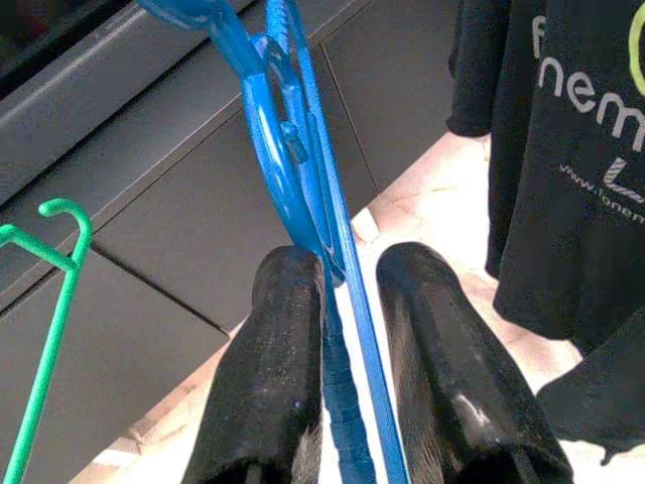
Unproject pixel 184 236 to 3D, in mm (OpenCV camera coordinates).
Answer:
(-192, -3, 549)

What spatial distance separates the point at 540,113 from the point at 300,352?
36.1cm

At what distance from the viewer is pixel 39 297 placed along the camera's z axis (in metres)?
0.480

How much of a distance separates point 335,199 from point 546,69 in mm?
261

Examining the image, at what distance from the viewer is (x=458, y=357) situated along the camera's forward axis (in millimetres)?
62

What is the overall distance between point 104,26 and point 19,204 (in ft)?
0.886

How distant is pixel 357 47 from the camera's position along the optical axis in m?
0.541

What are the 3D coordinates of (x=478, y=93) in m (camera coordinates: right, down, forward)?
(0.157, -0.152, 0.427)

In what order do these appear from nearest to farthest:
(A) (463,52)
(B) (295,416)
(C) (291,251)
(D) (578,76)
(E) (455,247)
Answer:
1. (B) (295,416)
2. (C) (291,251)
3. (D) (578,76)
4. (A) (463,52)
5. (E) (455,247)

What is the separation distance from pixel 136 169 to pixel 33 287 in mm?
183

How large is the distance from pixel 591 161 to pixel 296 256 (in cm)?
33.3

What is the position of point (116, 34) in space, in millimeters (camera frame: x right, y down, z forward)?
(-278, -268, 535)

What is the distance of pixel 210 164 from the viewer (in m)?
0.512

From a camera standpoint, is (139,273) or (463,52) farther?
(139,273)

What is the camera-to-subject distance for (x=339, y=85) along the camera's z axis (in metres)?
0.556

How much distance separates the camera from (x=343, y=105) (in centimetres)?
58.3

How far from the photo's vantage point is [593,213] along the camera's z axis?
362 mm

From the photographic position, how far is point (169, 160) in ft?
1.599

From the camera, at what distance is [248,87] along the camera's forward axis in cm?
9.9

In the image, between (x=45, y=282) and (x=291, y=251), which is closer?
(x=291, y=251)

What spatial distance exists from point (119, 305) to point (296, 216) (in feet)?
1.742

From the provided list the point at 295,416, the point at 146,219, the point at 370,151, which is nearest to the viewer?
the point at 295,416

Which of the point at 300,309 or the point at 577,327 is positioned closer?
the point at 300,309
